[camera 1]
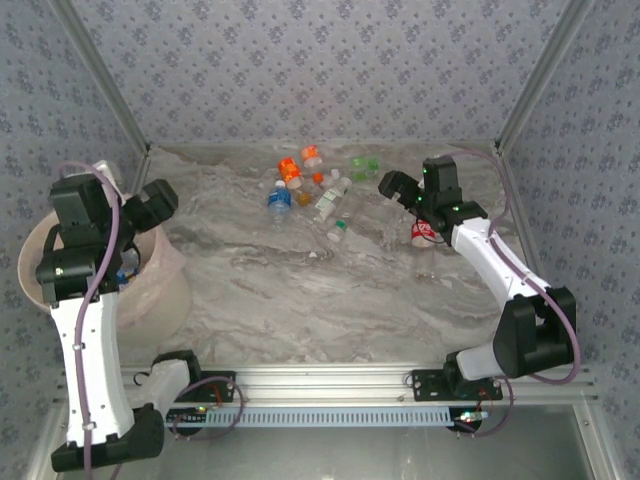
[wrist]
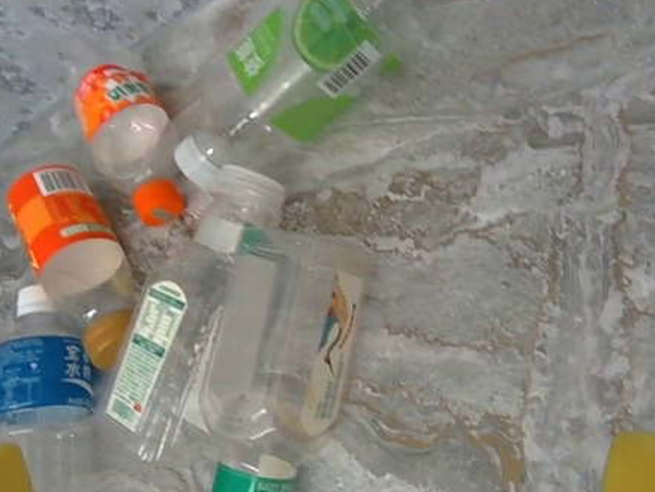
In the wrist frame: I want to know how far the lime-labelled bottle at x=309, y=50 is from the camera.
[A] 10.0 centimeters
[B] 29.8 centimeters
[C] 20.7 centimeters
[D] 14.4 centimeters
B
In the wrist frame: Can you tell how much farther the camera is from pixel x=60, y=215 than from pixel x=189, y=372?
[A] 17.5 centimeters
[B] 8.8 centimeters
B
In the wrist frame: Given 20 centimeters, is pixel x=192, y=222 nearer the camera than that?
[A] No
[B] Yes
A
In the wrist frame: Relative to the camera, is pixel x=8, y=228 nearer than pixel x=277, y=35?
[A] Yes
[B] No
B
